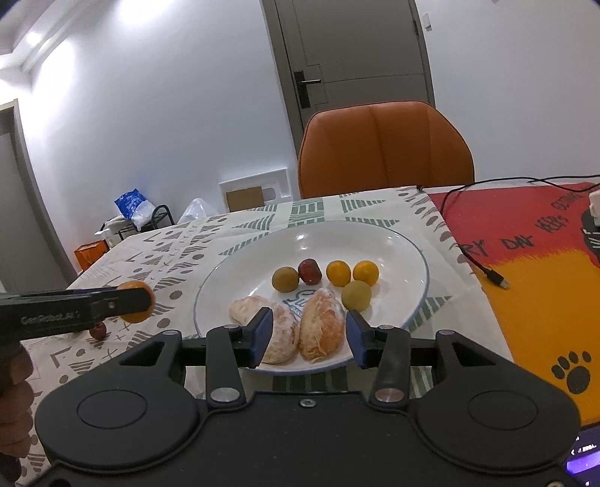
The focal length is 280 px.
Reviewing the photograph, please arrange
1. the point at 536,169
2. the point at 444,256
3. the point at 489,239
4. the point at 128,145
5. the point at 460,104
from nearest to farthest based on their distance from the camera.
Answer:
the point at 444,256
the point at 489,239
the point at 536,169
the point at 460,104
the point at 128,145

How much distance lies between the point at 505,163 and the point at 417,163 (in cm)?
50.0

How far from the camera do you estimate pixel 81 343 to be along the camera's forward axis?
260 mm

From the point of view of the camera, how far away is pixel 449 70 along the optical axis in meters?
1.072

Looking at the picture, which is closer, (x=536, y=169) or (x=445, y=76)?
(x=536, y=169)

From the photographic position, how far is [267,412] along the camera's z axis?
52 millimetres

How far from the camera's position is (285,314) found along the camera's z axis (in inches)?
8.60

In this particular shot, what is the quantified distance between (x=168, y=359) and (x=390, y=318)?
0.169m

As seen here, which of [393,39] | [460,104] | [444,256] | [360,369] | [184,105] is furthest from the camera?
[184,105]

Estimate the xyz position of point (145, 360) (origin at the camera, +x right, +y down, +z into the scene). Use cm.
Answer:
(-5.1, 3.6, 7.2)

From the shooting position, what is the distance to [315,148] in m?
0.673

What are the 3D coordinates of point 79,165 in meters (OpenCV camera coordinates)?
(-1.945, -0.698, 1.713)

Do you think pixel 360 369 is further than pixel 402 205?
No

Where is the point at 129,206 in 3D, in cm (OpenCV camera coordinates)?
(-126.1, -28.5, 167.5)

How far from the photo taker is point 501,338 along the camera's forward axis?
0.161 m

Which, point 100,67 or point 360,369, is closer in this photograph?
point 360,369

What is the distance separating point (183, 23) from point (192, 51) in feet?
0.764

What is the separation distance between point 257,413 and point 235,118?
69.48 inches

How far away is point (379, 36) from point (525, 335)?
5.554ft

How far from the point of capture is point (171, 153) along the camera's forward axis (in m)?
1.670

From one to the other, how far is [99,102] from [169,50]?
2.373 ft

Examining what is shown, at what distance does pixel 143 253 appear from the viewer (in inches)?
18.38

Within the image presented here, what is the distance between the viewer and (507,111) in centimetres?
73.1
